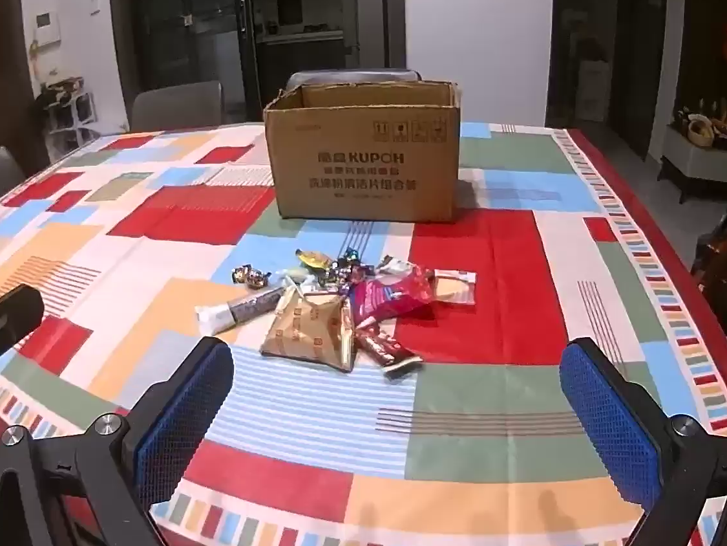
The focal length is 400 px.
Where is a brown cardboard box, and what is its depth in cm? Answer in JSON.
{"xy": [349, 150], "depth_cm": 45.7}
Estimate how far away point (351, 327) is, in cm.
32.5
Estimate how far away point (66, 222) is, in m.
0.540
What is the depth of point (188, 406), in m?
0.076
